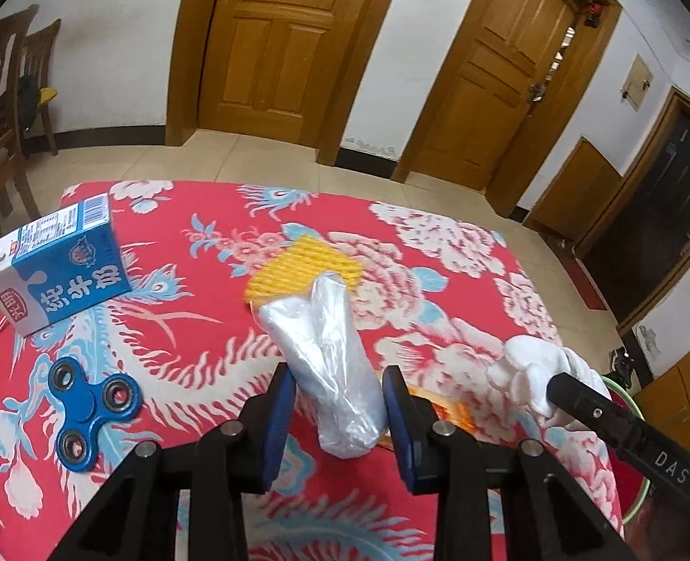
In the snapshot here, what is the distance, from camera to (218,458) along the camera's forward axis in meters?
0.060

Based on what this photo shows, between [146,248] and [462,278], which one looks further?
[462,278]

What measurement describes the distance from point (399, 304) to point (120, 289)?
218mm

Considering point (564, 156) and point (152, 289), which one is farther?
point (564, 156)

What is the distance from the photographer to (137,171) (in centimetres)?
114.7

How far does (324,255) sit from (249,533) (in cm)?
19.4

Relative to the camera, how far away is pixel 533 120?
1.573 meters

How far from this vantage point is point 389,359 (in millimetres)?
204

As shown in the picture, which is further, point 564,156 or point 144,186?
point 564,156

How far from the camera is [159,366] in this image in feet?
0.492

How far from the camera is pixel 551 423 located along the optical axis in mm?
128

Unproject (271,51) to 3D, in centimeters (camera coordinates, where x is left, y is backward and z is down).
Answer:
(40.2, -125.7, -127.8)

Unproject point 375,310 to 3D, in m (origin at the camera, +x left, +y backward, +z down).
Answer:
(-0.024, -0.232, 0.023)

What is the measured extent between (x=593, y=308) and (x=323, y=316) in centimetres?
238.2

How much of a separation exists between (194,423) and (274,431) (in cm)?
9.1

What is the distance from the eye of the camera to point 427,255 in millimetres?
305

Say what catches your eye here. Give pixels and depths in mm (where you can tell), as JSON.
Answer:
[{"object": "blue fidget spinner", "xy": [89, 407]}, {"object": "red floral table", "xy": [210, 395], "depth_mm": 150}, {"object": "crumpled clear plastic bag", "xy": [327, 363]}, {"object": "yellow foam fruit net", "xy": [305, 266]}, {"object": "blue milk carton", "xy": [60, 261]}]

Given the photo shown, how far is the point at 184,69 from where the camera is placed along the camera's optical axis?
1094 millimetres
